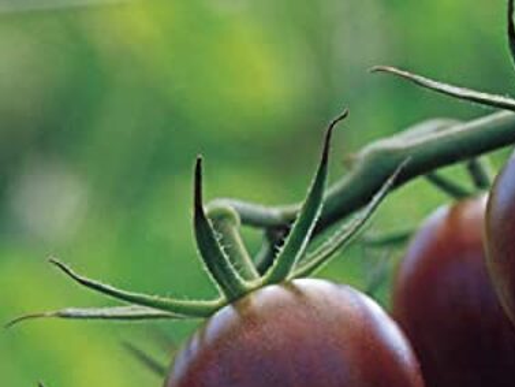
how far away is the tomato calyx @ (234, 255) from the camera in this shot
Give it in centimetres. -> It's 35.3 cm away.
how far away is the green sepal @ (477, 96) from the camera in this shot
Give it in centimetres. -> It's 32.5 cm away.
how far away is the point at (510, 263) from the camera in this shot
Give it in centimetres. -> It's 33.7 cm away.
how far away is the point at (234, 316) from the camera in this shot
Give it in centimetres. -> It's 34.1 cm away.
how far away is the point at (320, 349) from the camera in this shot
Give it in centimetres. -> It's 34.0 cm away.
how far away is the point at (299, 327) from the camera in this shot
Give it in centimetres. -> It's 34.0 cm away.
